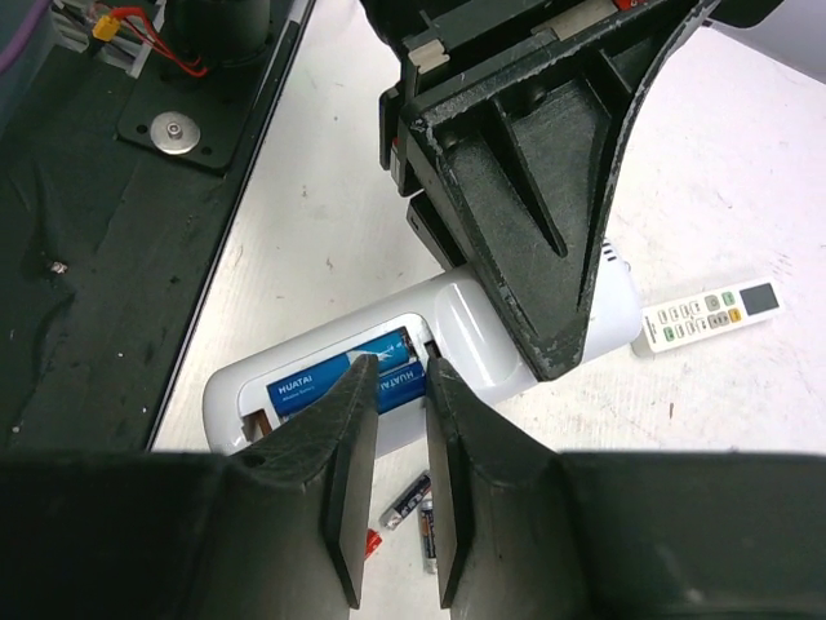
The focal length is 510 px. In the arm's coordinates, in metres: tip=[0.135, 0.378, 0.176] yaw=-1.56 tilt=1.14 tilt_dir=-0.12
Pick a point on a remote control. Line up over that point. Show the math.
Remote control: pixel (480, 326)
Spot straight below the gripper: (399, 372)
Offset right in the image ≈ 0.023 m
Offset up in the image ≈ 0.014 m
Image right, in the arm's axes = (cos(yaw), sin(yaw)) = (cos(-1.56), sin(-1.56)) = (0.011, -1.000)
Image up, in the arm's axes = (-sin(yaw), cos(yaw)) = (1.000, 0.011)
Move = offset right × image right + offset up × image up = 0.023 × (0.011, -1.000) + 0.014 × (1.000, 0.011) = (0.014, -0.023) m
Goal = tip + move = (0.135, 0.378) + (0.014, -0.023) = (0.149, 0.355) m
Distance to move = √(0.014² + (-0.023)²) = 0.027 m
Lined up before moving (within 0.02 m)? 0.027 ≥ 0.02, so no
